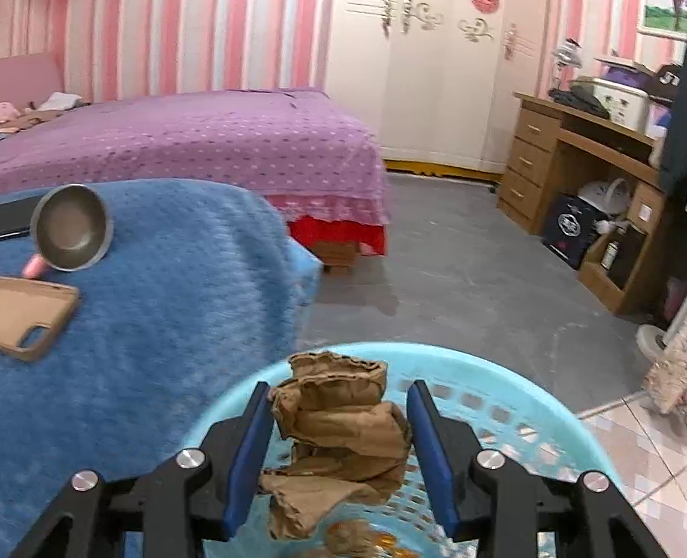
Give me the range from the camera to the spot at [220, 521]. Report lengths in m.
0.058 m.
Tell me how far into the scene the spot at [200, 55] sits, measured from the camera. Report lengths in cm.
232.1 cm.
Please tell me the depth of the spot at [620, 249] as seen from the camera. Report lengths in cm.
123.6 cm.
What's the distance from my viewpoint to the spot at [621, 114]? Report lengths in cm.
135.0 cm.
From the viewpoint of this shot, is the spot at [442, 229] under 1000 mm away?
No.
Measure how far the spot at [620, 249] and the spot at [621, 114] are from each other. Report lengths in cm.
77.0 cm.
